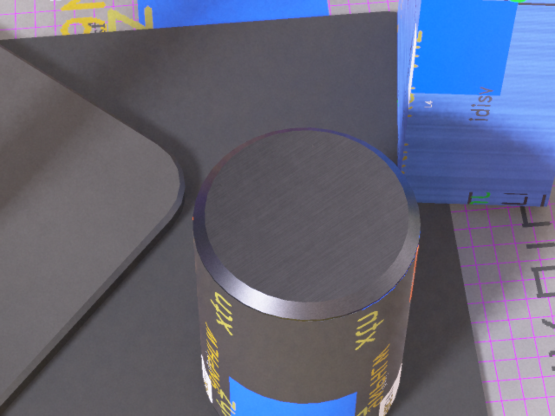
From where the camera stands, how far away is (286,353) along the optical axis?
0.550m

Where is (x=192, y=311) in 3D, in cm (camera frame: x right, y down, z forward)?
(-3.3, 4.0, 65.3)

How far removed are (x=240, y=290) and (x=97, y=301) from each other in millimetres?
128

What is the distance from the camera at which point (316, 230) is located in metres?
0.543

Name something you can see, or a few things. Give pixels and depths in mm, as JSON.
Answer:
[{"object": "can", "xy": [304, 276], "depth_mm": 534}]

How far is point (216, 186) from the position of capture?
1.813 ft

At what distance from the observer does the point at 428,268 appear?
66.4 cm

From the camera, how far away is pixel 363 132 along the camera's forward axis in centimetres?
69.9

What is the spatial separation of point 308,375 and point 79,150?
169 millimetres

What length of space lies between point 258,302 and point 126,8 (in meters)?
0.244

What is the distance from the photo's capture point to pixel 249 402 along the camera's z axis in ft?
1.938

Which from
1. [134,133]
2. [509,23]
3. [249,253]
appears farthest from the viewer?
[134,133]

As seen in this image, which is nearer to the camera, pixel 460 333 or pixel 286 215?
pixel 286 215

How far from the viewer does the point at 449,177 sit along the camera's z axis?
66.4 centimetres

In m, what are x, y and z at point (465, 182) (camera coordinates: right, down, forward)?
(0.074, -0.010, 0.666)

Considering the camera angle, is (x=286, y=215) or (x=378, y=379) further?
(x=378, y=379)

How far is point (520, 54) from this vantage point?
1.959 ft

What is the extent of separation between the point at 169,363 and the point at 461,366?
111 millimetres
